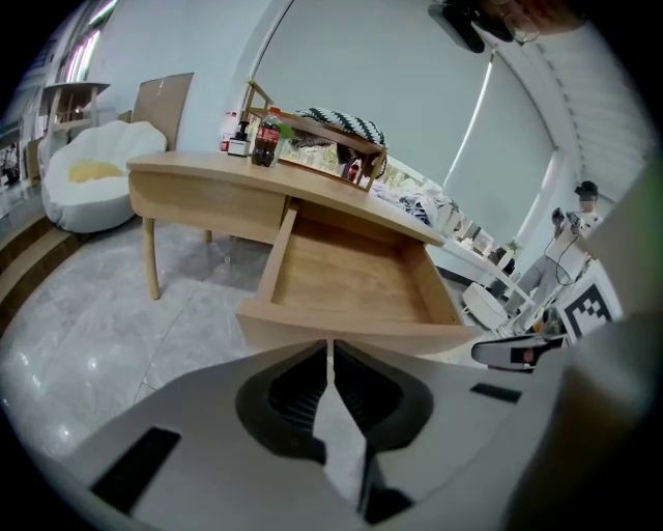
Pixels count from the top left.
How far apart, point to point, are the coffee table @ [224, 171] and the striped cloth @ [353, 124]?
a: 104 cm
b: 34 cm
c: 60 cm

c

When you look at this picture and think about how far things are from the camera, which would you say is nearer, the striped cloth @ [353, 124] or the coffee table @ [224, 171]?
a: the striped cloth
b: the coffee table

b

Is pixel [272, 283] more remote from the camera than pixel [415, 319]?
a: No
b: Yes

a

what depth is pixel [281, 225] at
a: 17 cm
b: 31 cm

b

